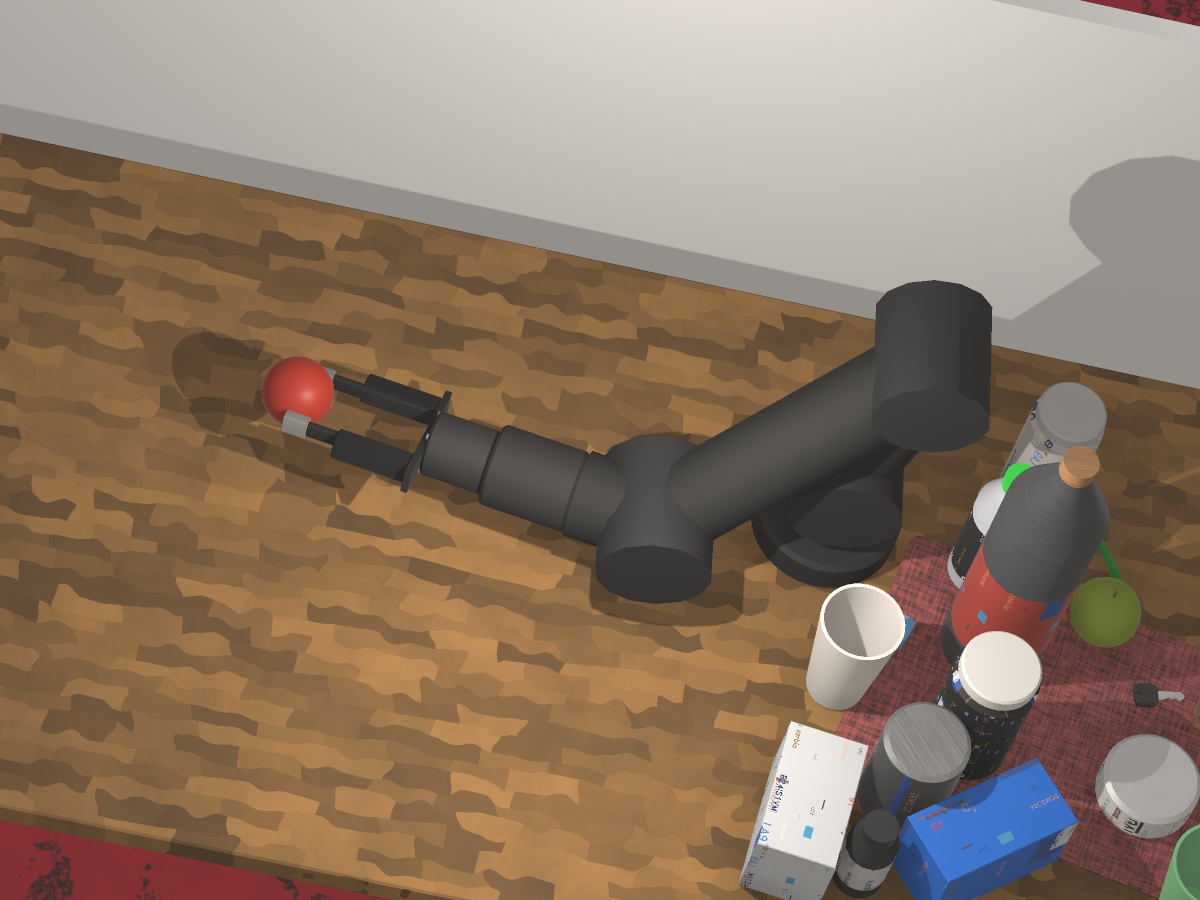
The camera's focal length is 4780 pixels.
What's the depth of the box at (985, 836) in this frame? Use metres.
=> 3.92
the depth at the cup at (852, 644)? Use metres.
=> 4.05
Looking at this photo, what's the depth of the surface at (888, 233)? Use metres.
=> 4.30
I need to know: is the can at (1147, 786) over 2 meters from the camera? (Y/N)
=> Y
What depth would a depth sensor at the camera report for the bottle at (867, 854)? Use metres.
=> 3.90
I'd like the distance from the camera to the surface at (913, 853). Use metres.
=> 3.94
Guess how far the surface at (215, 812) is from the lens. Use metres.
=> 3.90
How far into the scene is the surface at (473, 460), counting from the camera? Use metres.
=> 3.97
